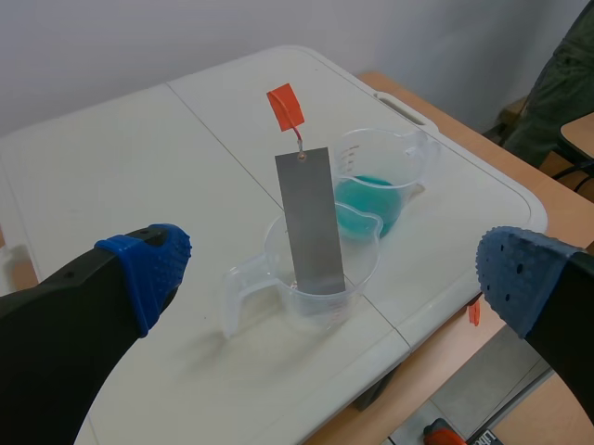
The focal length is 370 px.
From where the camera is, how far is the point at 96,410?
286 mm

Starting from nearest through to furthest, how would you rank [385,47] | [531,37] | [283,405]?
[283,405] < [385,47] < [531,37]

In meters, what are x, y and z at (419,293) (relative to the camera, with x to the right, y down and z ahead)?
(0.118, 0.063, 0.361)

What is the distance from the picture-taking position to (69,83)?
2.062ft

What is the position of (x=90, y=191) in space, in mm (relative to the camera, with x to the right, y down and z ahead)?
(-250, -46, 432)

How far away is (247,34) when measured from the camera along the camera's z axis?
76.3 centimetres

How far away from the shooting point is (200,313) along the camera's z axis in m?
0.34

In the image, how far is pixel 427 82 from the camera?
1.22 m

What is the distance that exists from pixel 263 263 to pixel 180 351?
0.11m

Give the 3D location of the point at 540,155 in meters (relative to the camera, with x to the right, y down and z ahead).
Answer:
(0.831, -0.258, 1.249)

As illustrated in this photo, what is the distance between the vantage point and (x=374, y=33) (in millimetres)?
952

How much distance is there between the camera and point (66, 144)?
484 mm

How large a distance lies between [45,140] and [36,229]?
0.16 meters

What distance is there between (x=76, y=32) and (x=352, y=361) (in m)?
0.66

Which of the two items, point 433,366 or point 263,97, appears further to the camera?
point 263,97

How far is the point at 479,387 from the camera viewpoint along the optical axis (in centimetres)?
111.9

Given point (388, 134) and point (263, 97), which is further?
point (263, 97)

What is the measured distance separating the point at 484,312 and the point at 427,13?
2.812 feet

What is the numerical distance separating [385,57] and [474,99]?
657 mm

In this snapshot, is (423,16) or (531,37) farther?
(531,37)

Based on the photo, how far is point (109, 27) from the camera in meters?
0.61

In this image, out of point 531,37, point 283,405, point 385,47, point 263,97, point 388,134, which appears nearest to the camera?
point 283,405

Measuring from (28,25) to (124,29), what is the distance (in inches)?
5.50
